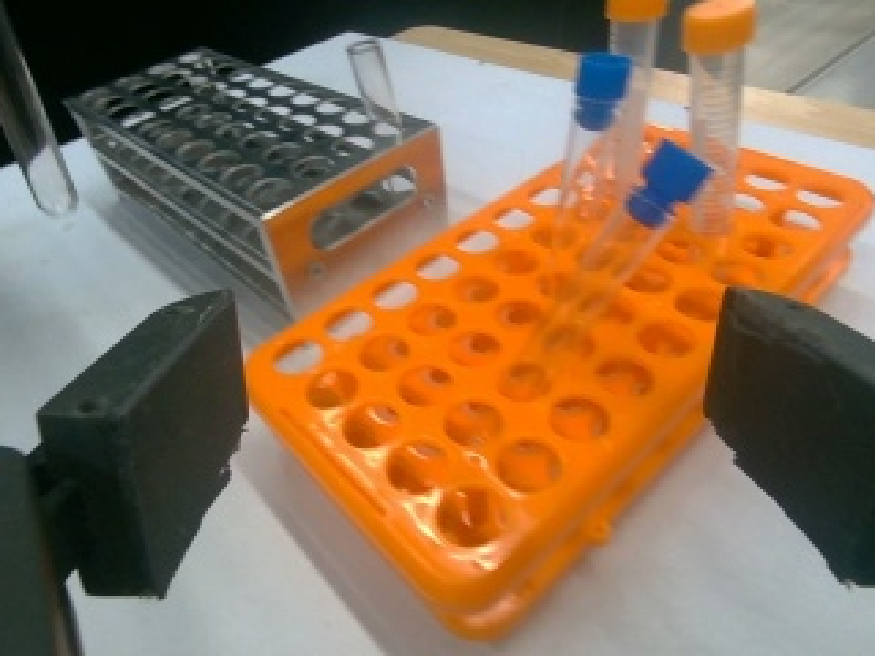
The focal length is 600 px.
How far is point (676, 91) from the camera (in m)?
0.50
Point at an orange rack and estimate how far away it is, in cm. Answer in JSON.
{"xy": [485, 476], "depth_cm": 16.8}
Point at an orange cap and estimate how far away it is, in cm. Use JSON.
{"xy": [717, 28], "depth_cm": 18.2}
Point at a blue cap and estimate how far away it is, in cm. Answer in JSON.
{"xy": [674, 173], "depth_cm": 15.3}
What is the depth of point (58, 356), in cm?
30.5
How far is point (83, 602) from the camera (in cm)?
20.5
